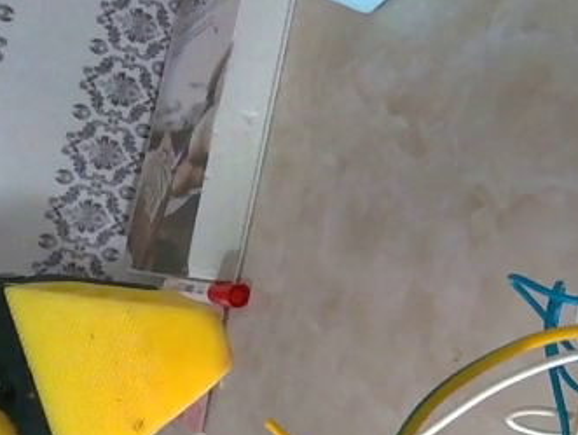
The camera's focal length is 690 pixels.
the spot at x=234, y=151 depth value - 50cm.
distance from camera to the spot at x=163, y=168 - 58cm.
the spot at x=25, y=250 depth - 64cm.
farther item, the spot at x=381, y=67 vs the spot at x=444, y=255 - The spot at x=381, y=67.
